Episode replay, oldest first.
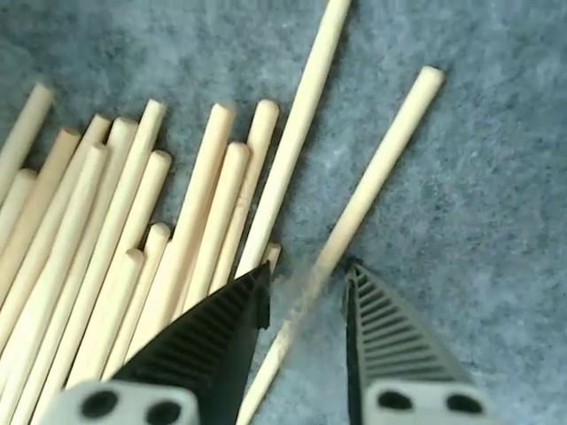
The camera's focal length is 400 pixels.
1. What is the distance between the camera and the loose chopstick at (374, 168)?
0.106 meters
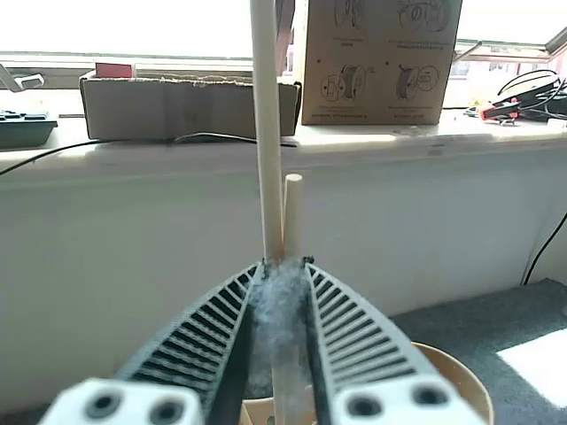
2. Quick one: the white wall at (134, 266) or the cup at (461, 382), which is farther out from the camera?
the white wall
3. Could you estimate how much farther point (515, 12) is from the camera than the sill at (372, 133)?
0.584 meters
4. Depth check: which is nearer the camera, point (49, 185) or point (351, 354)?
point (351, 354)
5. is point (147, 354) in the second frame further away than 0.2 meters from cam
no
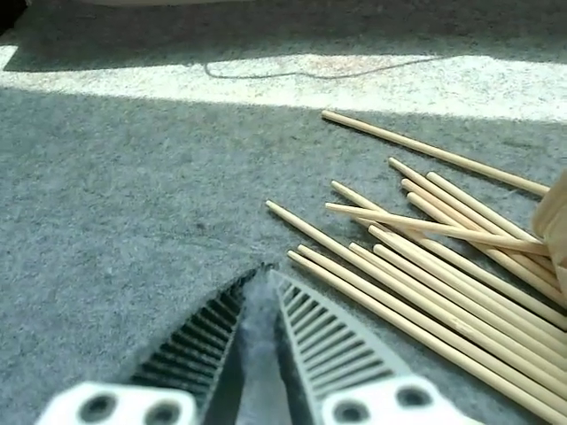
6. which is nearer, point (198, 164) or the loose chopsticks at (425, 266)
the loose chopsticks at (425, 266)
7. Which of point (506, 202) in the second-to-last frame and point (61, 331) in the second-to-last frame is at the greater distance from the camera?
point (506, 202) in the second-to-last frame
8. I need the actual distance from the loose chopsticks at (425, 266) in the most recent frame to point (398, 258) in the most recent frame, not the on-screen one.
0.014 meters
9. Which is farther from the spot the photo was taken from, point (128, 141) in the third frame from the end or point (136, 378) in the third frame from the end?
point (128, 141) in the third frame from the end
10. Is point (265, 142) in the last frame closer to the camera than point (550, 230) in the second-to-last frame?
yes
